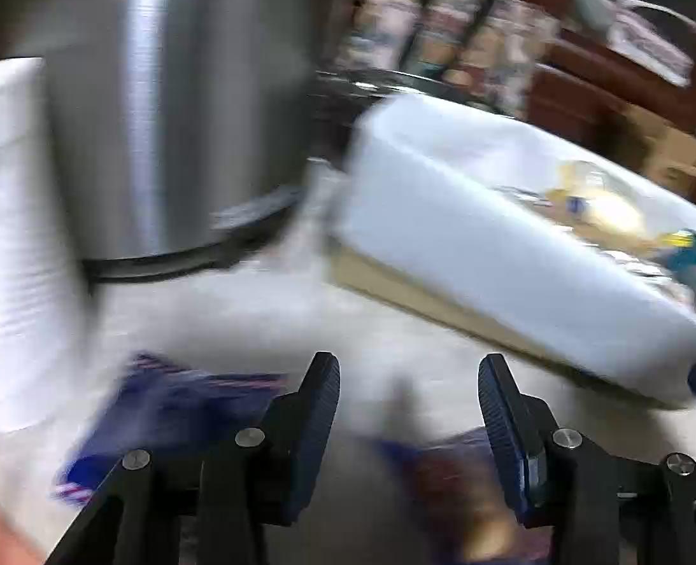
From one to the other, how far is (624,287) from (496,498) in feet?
0.359

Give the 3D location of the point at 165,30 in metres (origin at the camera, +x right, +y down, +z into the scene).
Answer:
(-0.077, -0.097, 0.120)

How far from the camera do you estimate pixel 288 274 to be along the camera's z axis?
0.792 feet

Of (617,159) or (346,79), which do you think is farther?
(617,159)

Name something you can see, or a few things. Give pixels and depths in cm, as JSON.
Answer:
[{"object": "pale tabletop", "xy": [276, 319], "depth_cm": 21.3}, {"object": "steel pressure cooker", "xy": [173, 83], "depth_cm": 13.8}]

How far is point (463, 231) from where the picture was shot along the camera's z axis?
170 mm

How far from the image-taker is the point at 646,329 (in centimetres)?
14.7

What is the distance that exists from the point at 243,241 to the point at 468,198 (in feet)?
0.424

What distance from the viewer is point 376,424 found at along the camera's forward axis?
172 millimetres

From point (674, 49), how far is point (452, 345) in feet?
2.203

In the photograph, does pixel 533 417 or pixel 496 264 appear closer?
pixel 533 417

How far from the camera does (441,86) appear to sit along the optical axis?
414 millimetres

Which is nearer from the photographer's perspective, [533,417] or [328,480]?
[533,417]

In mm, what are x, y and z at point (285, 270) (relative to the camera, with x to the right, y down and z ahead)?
(-39, -7, 244)

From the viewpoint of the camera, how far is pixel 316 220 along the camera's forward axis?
0.292m

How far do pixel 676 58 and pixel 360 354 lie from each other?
71.1 centimetres

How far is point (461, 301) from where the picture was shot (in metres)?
0.191

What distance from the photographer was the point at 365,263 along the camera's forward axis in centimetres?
21.9
